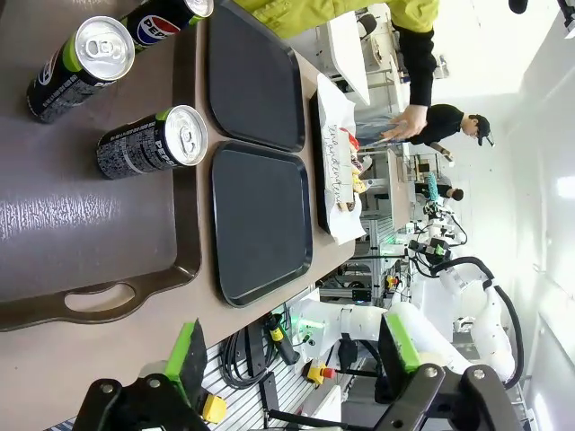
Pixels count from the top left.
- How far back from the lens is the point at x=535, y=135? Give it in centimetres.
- 277.5 cm.
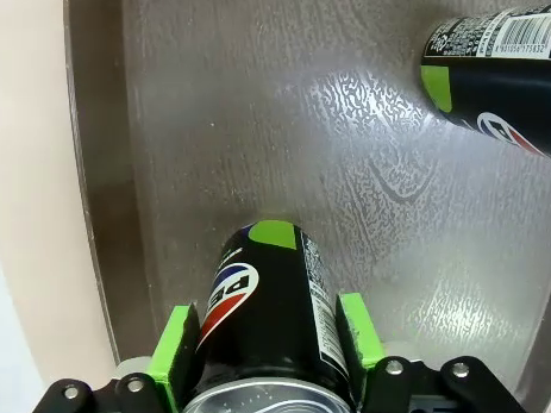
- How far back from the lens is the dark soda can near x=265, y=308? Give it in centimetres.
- 14.6 cm.
